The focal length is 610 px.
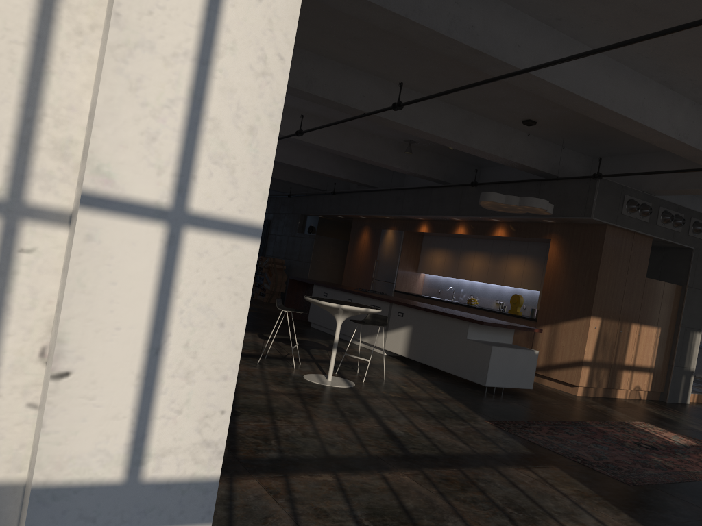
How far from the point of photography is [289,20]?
1463 mm

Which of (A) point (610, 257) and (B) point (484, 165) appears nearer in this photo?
(A) point (610, 257)

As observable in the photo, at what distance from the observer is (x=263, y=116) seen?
1.45 meters

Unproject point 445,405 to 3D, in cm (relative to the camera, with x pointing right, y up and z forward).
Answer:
(79, -148, 696)

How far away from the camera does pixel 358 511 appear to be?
3.46m

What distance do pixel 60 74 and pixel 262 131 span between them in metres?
0.45

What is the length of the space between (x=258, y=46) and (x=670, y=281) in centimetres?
1087

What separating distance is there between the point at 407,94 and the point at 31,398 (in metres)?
7.70

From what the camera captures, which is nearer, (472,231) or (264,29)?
(264,29)

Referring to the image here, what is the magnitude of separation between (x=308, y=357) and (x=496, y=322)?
2.72 meters

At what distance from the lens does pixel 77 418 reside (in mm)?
1300

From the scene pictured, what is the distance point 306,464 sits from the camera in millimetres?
4121

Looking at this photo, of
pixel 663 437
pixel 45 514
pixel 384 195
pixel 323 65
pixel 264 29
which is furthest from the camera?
pixel 384 195

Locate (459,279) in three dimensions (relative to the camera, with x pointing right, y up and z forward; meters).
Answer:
(1.83, -0.08, 13.42)

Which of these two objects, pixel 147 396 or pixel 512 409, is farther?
pixel 512 409

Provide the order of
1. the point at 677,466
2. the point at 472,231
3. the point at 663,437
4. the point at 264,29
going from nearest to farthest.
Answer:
the point at 264,29, the point at 677,466, the point at 663,437, the point at 472,231

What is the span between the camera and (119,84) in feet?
4.21

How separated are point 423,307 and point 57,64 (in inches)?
324

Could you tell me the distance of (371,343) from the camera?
1071 cm

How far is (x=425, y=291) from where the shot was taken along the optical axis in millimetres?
14426

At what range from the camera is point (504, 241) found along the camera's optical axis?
1205 cm

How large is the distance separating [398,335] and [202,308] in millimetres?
8694

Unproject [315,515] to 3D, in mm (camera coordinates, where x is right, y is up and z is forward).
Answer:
(-332, -1304, 3309)
